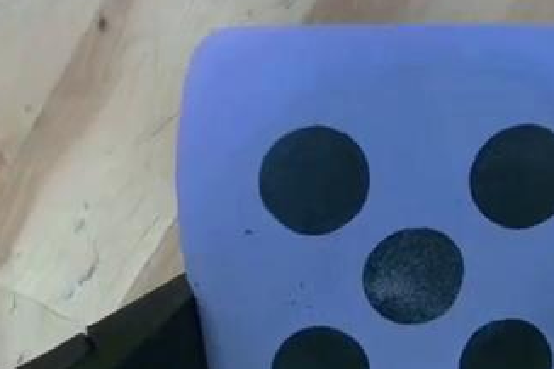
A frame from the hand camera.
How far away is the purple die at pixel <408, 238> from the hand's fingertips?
0.022 metres
